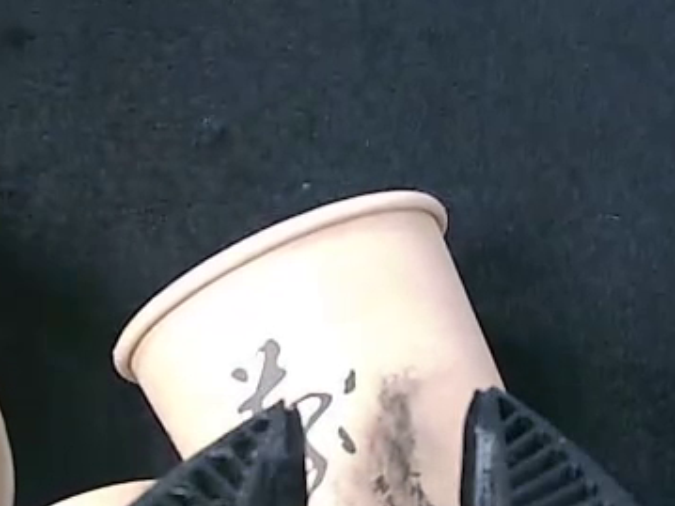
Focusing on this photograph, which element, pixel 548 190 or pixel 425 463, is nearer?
pixel 425 463

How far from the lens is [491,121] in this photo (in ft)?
0.735

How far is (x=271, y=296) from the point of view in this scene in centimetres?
14.1

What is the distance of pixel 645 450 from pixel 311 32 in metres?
0.140

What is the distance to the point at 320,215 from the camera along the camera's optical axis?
0.144 meters

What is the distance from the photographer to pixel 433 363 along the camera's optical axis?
0.142 m

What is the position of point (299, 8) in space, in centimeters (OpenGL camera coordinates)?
(-1.0, 6.7, -24.3)

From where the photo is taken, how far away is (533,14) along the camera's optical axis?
0.234 metres

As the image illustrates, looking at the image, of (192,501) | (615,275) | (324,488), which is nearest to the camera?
(192,501)

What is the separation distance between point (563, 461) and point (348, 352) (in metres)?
0.041

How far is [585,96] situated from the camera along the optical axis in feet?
0.733

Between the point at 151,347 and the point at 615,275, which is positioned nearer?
the point at 151,347

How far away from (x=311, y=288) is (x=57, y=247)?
4.30 inches

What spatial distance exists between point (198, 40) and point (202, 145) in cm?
3.3

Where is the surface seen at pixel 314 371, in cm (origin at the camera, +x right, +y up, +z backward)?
(-0.4, -1.9, -13.8)

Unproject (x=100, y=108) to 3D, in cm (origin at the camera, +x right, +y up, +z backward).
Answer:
(-6.5, 3.9, -24.0)

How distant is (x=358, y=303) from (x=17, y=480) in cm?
11.2

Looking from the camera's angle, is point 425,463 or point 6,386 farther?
point 6,386

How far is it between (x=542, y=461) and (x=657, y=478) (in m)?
0.091

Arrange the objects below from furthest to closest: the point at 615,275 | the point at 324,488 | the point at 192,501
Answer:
the point at 615,275 → the point at 324,488 → the point at 192,501

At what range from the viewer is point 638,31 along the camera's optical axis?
9.00 inches

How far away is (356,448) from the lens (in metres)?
0.135

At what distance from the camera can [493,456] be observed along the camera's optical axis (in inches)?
4.54
